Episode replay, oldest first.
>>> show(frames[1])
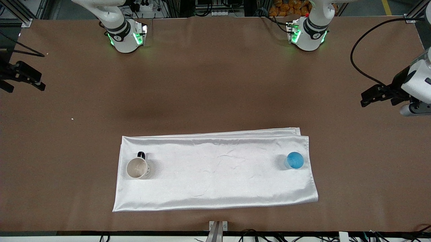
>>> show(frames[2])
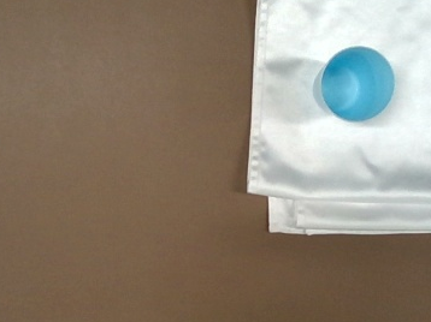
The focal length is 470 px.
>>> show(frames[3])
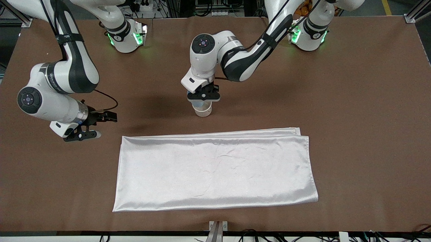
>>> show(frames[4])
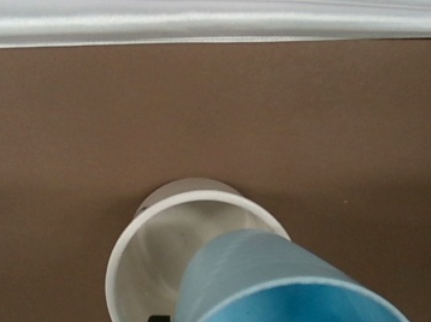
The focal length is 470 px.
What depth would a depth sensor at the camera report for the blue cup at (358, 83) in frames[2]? Roughly 500 millimeters from the viewpoint.
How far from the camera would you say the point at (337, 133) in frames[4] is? Maybe 306 millimeters.
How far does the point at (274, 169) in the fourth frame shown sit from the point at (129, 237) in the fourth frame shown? Somewhere around 117 millimeters.
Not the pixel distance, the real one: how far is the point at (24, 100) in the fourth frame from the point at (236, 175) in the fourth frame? About 141 millimeters apart.
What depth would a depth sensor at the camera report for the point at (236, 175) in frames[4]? Its depth is about 302 millimeters.
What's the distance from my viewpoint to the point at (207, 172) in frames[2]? The camera is 569 millimeters from the point at (207, 172) in frames[2].
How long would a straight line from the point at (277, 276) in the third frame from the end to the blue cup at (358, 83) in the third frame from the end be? Best guess: 253 millimeters.
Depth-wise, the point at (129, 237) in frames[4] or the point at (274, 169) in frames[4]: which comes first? The point at (129, 237) in frames[4] is the nearer one.
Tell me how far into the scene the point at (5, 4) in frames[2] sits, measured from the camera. Roughly 548 millimeters from the viewpoint.
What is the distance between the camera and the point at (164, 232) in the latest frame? Roughly 302 millimeters from the viewpoint.
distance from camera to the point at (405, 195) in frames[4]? I'd say 314 millimeters.
